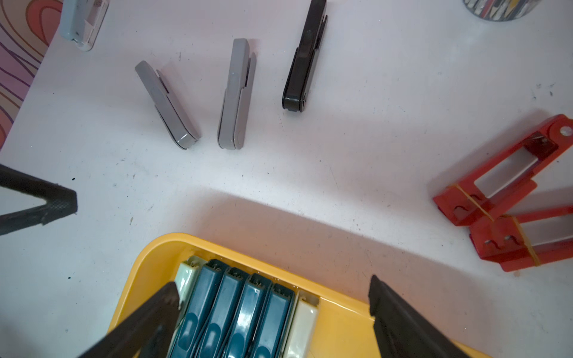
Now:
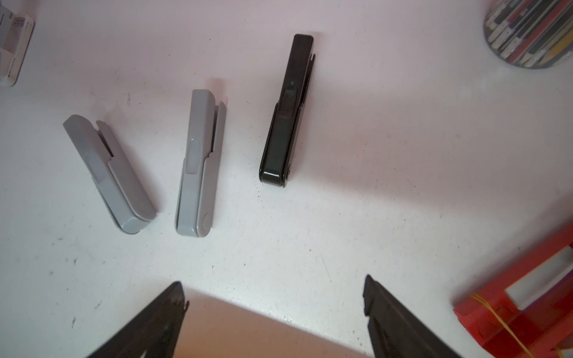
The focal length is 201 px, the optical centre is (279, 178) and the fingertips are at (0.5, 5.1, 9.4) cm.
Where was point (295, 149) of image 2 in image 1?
[311, 83]
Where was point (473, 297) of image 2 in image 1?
[449, 186]
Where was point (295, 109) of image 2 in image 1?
[311, 51]
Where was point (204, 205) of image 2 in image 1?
[239, 124]
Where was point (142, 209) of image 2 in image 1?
[191, 130]
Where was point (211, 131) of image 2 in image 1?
[245, 72]
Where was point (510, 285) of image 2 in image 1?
[477, 178]
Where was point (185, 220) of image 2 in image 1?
[225, 133]
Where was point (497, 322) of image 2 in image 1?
[467, 204]
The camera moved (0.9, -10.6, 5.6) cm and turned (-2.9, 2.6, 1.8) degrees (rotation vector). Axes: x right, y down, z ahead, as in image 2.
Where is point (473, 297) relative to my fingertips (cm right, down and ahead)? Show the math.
In image 1: (449, 186)
Lens distortion: small
With the camera's turn undone = (449, 186) rotated by (2.9, -2.6, -1.8) degrees = (434, 171)
Parallax in y = 171 - 297 = -126 px
Pixels from centre = 171 - 178 = -7 px
Depth = (focal length × move down - pixels from centre × move ahead) / parallax = (201 × (-10.6) - (-7) × 5.6) / (-126) = (-2130.6 - (-39.2)) / (-126) = -2091.4 / (-126) = 16.6 cm
Right of the camera ≈ 16.1 cm
Down from the camera ≈ 9.2 cm
From the fingertips = (right, down, depth) - fingertips = (16.1, 9.2, 16.6) - (0.5, 5.1, 9.4) = (15.6, 4.1, 7.2) cm
Would closing now pinch that exact spot? no
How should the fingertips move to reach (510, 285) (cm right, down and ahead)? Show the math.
In image 1: (477, 178)
Lens distortion: small
With the camera's turn undone = (477, 178) rotated by (2.9, -2.6, -1.8) degrees = (460, 162)
Parallax in y = 162 - 285 = -123 px
Pixels from centre = 162 - 178 = -16 px
Depth = (focal length × move down - pixels from centre × move ahead) / parallax = (201 × (-10.6) - (-16) × 5.6) / (-123) = (-2130.6 - (-89.6)) / (-123) = -2041 / (-123) = 16.6 cm
Right of the camera ≈ 19.1 cm
Down from the camera ≈ 8.3 cm
From the fingertips = (right, down, depth) - fingertips = (19.1, 8.3, 16.6) - (0.5, 5.1, 9.4) = (18.6, 3.2, 7.2) cm
Would closing now pinch that exact spot? no
